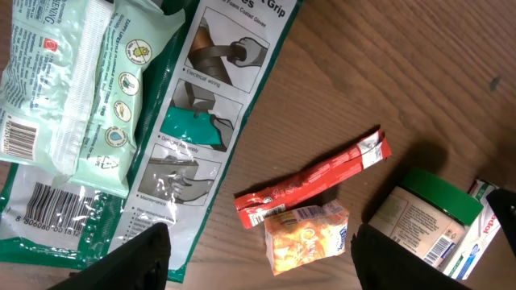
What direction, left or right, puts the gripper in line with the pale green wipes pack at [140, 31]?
left
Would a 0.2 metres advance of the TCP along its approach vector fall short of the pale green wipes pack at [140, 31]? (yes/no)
no
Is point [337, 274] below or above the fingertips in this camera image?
below
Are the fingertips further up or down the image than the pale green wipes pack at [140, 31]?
down
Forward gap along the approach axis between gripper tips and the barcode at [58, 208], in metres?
roughly 0.069 metres
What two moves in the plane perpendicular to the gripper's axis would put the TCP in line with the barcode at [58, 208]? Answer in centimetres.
13.7 centimetres left and 4.4 centimetres down
